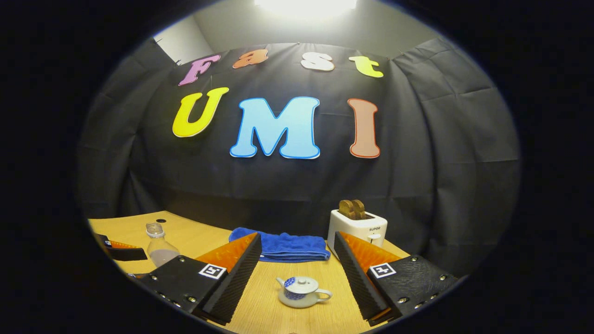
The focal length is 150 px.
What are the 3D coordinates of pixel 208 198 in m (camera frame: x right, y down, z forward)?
(-0.378, 0.133, 0.534)

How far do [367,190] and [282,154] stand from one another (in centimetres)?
38.7

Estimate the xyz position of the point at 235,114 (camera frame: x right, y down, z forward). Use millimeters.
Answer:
(-272, -278, 567)

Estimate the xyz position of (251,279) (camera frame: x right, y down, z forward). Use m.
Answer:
(-0.113, 0.296, 0.255)

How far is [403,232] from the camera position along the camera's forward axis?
488mm

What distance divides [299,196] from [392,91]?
0.84 meters

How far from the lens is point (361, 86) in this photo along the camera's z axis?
0.63 metres

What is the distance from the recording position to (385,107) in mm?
614

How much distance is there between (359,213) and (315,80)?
704 mm

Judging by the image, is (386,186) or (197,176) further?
(386,186)

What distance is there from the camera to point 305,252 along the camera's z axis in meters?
0.38

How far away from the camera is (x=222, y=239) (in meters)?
0.45

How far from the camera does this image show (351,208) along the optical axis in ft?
1.36

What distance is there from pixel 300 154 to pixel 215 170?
0.36 meters

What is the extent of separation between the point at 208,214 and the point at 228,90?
67.7cm

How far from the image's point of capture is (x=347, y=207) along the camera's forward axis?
422 millimetres

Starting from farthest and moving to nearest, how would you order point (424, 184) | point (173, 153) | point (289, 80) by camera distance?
point (289, 80)
point (173, 153)
point (424, 184)

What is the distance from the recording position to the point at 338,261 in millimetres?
370

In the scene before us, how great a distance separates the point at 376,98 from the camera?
619mm

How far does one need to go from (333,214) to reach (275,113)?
49.8 centimetres

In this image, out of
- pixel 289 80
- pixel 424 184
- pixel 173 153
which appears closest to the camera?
pixel 424 184

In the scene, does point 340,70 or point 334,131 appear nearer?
point 334,131
